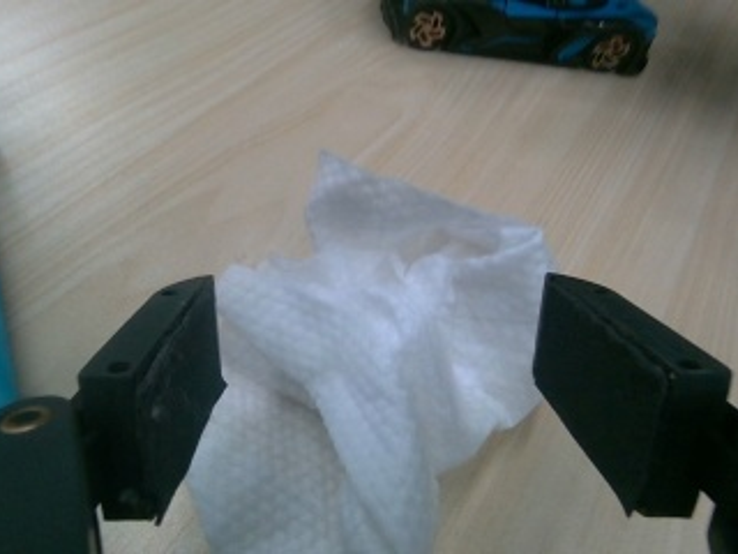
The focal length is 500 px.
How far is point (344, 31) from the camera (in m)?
0.243
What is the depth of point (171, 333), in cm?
7.6
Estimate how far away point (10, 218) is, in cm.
16.4
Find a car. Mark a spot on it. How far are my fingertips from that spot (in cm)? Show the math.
Where the fingertips would meet: pixel (373, 310), depth ≈ 11.4 cm
Car: pixel (575, 33), depth ≈ 23.3 cm
Ahead = object depth − fingertip depth = 23.3 − 11.4 = 11.9 cm
Right of the fingertips ≈ 10.5 cm
Down from the fingertips ≈ -12.2 cm
Total distance = √(ahead² + right² + down²) = √(11.9² + 10.5² + (-12.2)²) = 20.0 cm
